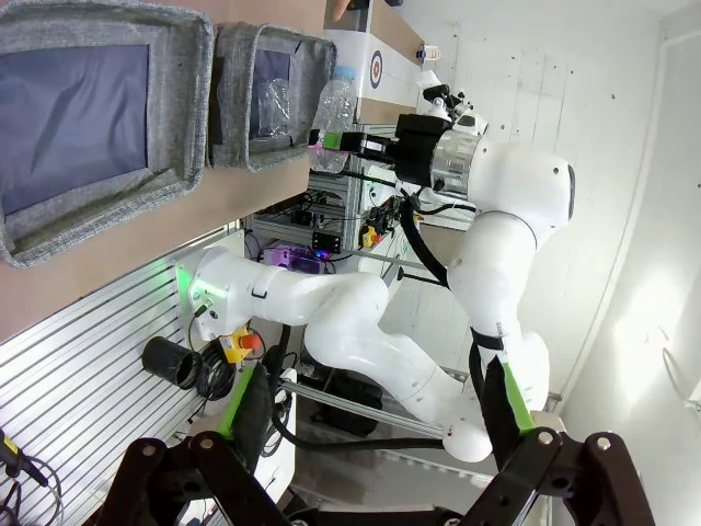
Between the spot at pixel (145,359) and the spot at pixel (550,457), the one closer to the camera is the spot at pixel (550,457).
The camera sees the spot at pixel (635,24) at a depth of 2244mm.
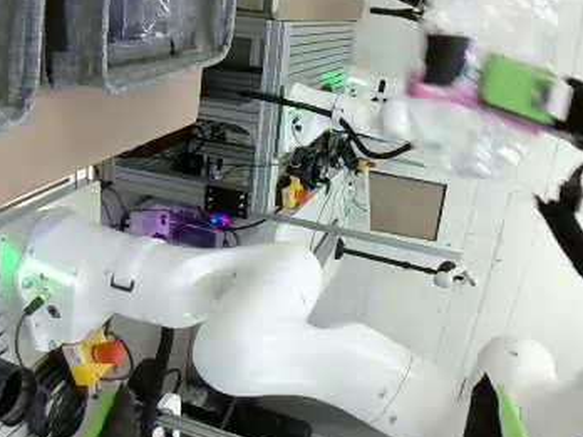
Between the spot at pixel (382,303) and the spot at pixel (357,195), the one closer to the camera is the spot at pixel (357,195).
The camera sees the spot at pixel (359,268) at a depth of 3783mm.
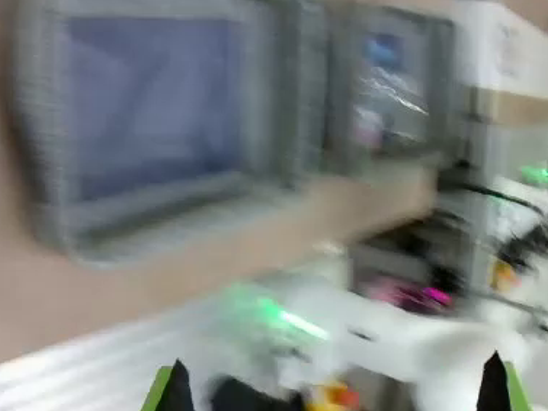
Between the spot at pixel (454,57) and the spot at pixel (201,144), the one closer to the camera is the spot at pixel (201,144).
The camera sees the spot at pixel (47,80) at a depth of 318mm.
